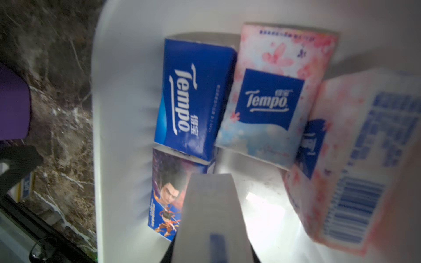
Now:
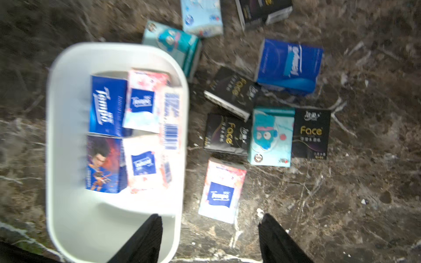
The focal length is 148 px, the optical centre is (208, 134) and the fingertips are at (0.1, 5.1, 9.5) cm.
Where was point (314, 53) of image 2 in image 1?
out of view
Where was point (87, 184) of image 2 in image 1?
[150, 221]
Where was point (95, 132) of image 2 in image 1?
[164, 144]
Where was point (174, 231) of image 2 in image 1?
out of view
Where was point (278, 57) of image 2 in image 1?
out of view
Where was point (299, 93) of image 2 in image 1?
out of view
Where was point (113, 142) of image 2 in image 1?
[194, 170]
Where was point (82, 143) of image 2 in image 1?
[146, 160]
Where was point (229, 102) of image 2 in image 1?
out of view
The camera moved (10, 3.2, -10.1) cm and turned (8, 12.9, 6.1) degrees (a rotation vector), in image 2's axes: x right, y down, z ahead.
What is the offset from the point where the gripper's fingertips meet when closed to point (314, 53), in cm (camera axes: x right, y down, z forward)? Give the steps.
Same point in image 1: out of view, so can't triangulate
Depth ≈ 18.5 cm
Right of the camera ≈ 13.4 cm
Down from the camera ≈ -9.5 cm
Offset = (right, down, depth) − fingertips = (13.4, -9.5, 18.5) − (0.1, 5.1, 9.5) = (13.3, -14.6, 9.0) cm
Between the fingers? no
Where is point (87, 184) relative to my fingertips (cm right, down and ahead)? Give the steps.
Same point in image 1: (150, 221)
Lens distortion: small
Corrected for the turn = (150, 221) rotated by (-8, -12.9, -6.1) degrees = (111, 275)
Parallax in y = 275 − 184 = 91 px
Pixels from centre = 275 − 134 = 141 px
Depth = (focal length × move down − pixels from centre × move ahead) ÷ parallax = (148 × 3.2 − 141 × (-10.1)) ÷ 91 = (473.6 − (-1424.1)) ÷ 91 = 1897.7 ÷ 91 = 20.9 cm
Right of the camera ≈ -17.2 cm
Down from the camera ≈ 6.5 cm
Offset = (right, down, depth) − fingertips = (-17.2, 6.5, 20.9) − (0.1, 5.1, 9.5) = (-17.3, 1.4, 11.4) cm
Between the fingers? no
